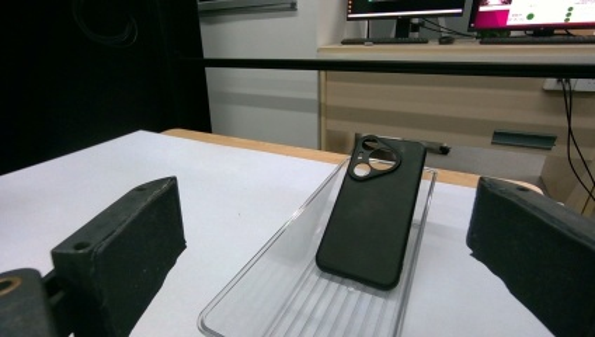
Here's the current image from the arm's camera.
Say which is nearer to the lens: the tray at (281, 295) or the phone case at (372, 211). The tray is closest.
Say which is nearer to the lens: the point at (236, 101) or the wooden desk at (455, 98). The wooden desk at (455, 98) is closest.
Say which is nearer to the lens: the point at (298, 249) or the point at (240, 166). The point at (298, 249) is closest.
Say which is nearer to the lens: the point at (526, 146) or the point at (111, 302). The point at (111, 302) is closest.
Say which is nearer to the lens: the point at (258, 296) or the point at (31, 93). The point at (258, 296) is closest.
